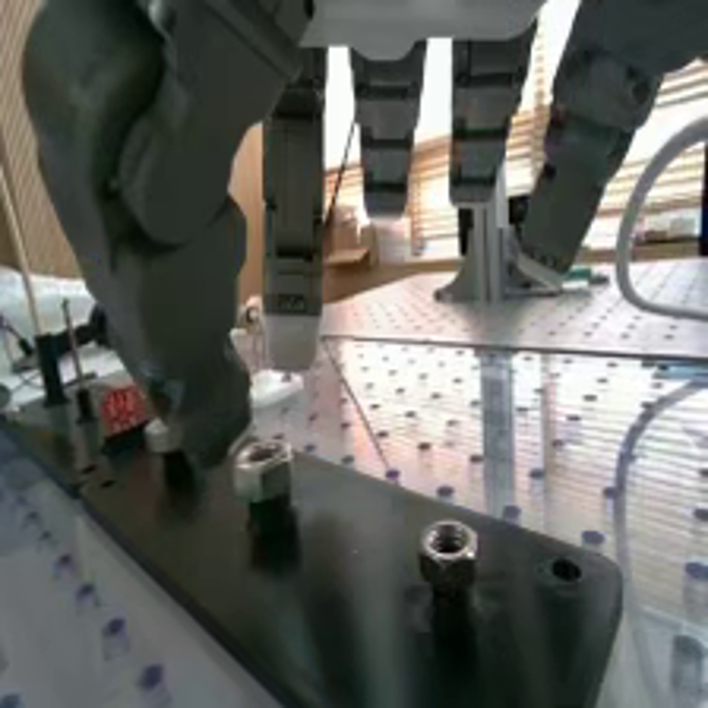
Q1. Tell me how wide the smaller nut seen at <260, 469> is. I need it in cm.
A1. 1.7 cm

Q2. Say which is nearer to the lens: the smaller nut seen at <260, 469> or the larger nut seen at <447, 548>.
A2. the larger nut

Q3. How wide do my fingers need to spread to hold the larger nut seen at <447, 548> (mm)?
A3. 12 mm

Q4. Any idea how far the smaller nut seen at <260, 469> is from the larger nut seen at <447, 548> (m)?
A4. 0.061 m

